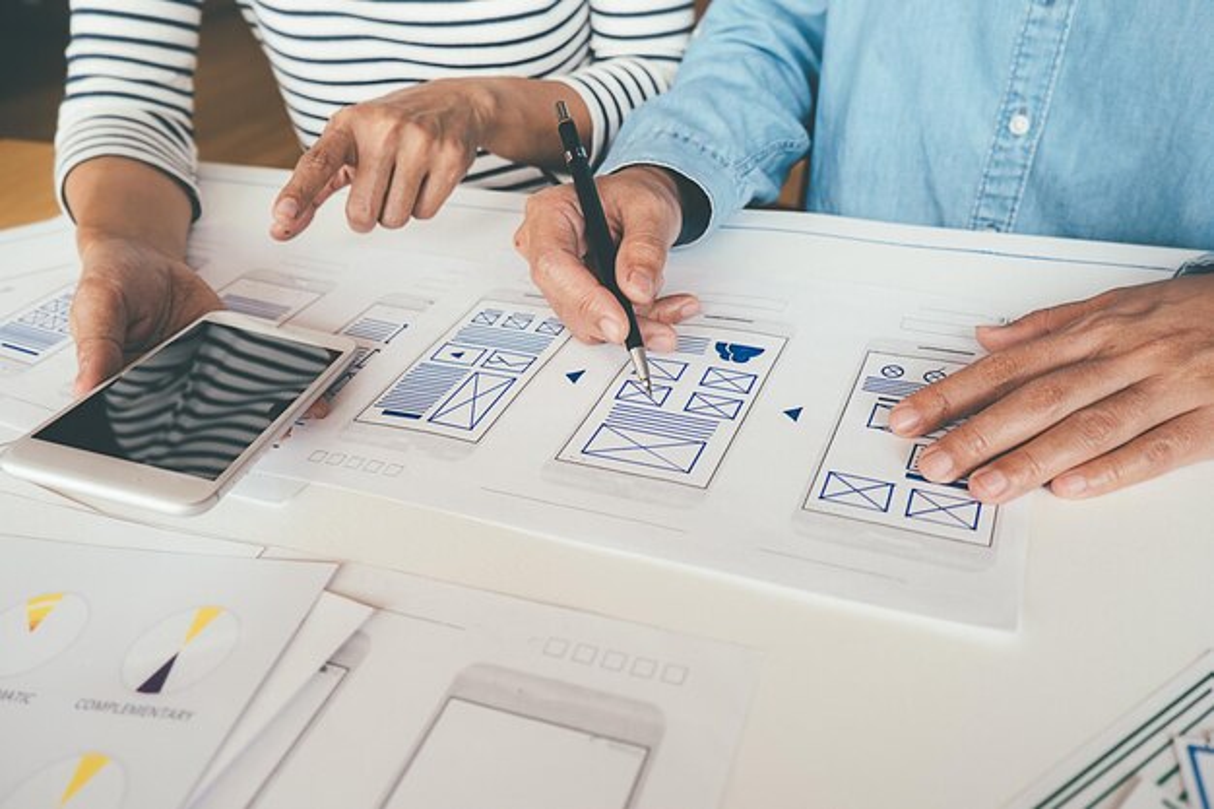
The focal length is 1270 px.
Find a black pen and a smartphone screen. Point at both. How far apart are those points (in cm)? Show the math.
Black pen: at (600, 233), depth ≈ 52.4 cm
Smartphone screen: at (194, 402), depth ≈ 45.8 cm
Difference across the image ≈ 16.1 cm
Depth difference = 52.4 - 45.8 = 6.6 cm
Distance = √(difference across the image² + depth difference²) = √(16.1² + 6.6²) = 17.4 cm
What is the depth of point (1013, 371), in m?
0.46
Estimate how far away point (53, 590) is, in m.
0.41
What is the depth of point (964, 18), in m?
0.60
